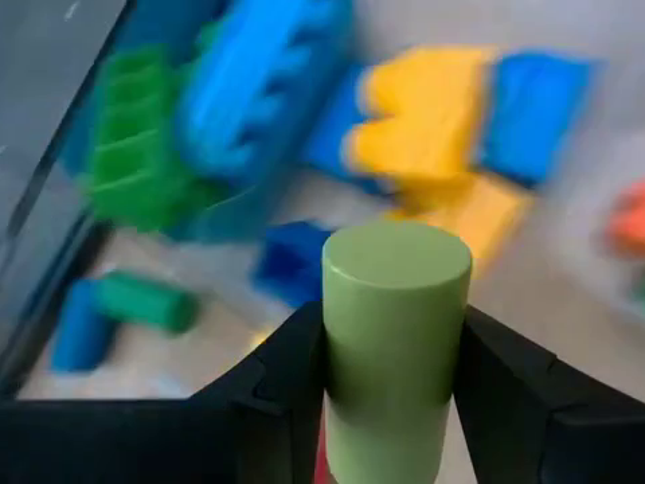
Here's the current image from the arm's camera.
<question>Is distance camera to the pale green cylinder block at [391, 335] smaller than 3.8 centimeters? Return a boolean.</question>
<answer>False</answer>
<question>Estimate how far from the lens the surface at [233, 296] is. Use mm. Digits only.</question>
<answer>295</answer>
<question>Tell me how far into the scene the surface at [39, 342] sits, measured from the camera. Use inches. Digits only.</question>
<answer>13.3</answer>
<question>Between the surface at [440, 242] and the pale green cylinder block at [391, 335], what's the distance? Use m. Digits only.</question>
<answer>0.023</answer>
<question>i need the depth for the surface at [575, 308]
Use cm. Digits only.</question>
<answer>22.6</answer>
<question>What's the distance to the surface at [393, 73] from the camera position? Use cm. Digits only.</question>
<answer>21.4</answer>
